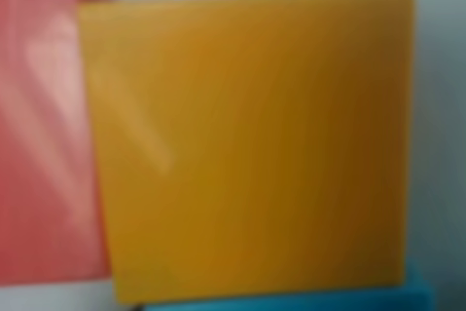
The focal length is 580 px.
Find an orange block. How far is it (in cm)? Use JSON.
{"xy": [250, 117], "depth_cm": 9.2}
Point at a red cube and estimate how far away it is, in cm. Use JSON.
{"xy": [44, 223], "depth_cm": 9.3}
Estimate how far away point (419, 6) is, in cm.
11.4
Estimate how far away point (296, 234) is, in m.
0.10
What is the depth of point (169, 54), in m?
0.09
